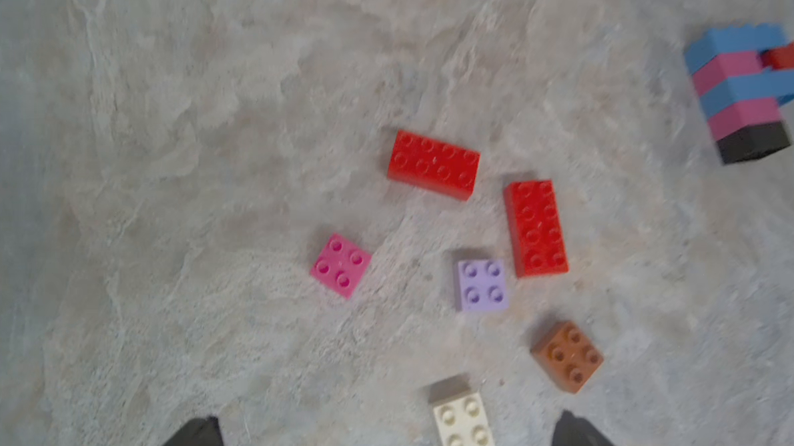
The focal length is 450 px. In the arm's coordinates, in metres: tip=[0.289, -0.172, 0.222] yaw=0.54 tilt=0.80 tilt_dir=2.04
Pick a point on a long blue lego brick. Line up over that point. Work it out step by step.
Long blue lego brick: pixel (761, 37)
Spot straight below the gripper: (366, 372)
Error right in the image ≈ 0.315 m
Error up in the image ≈ 0.236 m
Image right, in the arm's axes = (cos(yaw), sin(yaw)) = (cos(0.54), sin(0.54)) = (0.858, 0.514)
Image up, in the arm's axes = (-sin(yaw), cos(yaw)) = (-0.514, 0.858)
Move = error right * image right + error up * image up = 0.315 * (0.858, 0.514) + 0.236 * (-0.514, 0.858) = (0.149, 0.364) m
Target = tip + move = (0.289, -0.172) + (0.149, 0.364) = (0.438, 0.192) m
Distance to move = sqrt(0.149^2 + 0.364^2) = 0.393 m
Lined up to begin with (within 0.02 m)? 0.393 >= 0.02, so no
